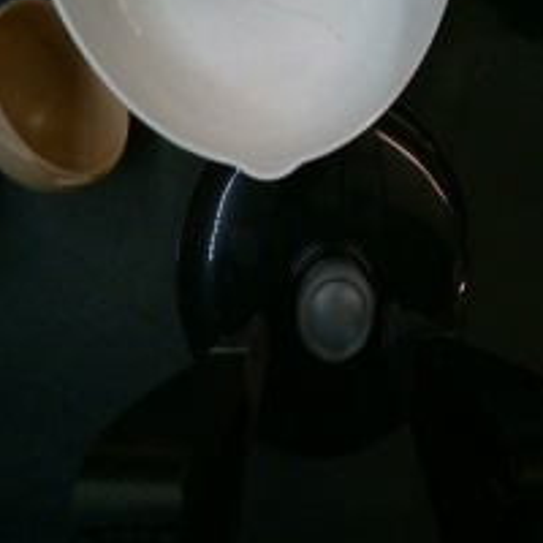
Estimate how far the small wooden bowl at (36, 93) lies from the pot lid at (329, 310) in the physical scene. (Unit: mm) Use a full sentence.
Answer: The distance from the pot lid at (329, 310) to the small wooden bowl at (36, 93) is 105 mm.
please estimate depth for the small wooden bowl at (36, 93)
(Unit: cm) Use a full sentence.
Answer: The z-distance from the camera to the small wooden bowl at (36, 93) is 13.6 cm.
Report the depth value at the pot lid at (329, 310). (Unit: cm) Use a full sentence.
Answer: The pot lid at (329, 310) appears at a camera distance of 14.1 cm.
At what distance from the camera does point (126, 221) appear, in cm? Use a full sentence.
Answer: Point (126, 221) appears at a camera distance of 16.3 cm.
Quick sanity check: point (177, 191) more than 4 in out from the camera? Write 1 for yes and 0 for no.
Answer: 1
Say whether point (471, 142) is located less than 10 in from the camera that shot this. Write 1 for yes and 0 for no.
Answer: 1
